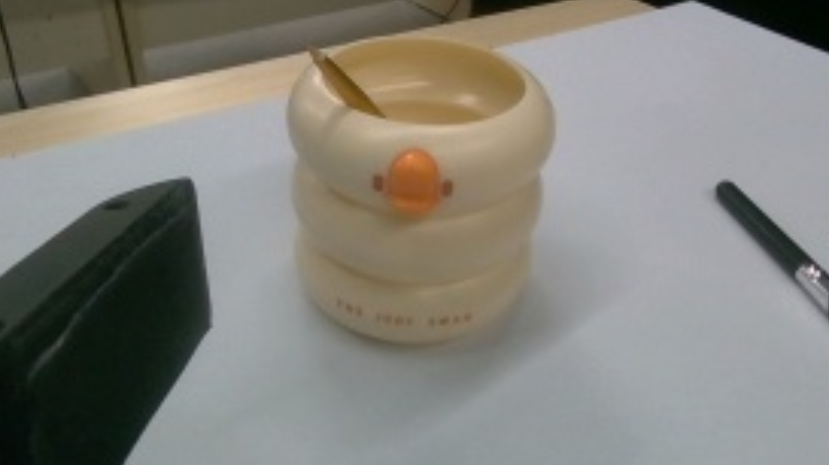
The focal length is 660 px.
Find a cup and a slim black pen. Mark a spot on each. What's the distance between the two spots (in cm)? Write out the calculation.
Cup: pixel (414, 180), depth ≈ 21.2 cm
Slim black pen: pixel (775, 241), depth ≈ 32.9 cm
Offset in the image plane ≈ 17.7 cm
Depth offset = 32.9 - 21.2 = 11.7 cm
Straight-line distance = sqrt(offset in the image plane^2 + depth offset^2) = sqrt(17.7^2 + 11.7^2) = 21.2 cm
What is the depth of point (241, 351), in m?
0.258
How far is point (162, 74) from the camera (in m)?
1.476
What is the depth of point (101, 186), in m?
0.338
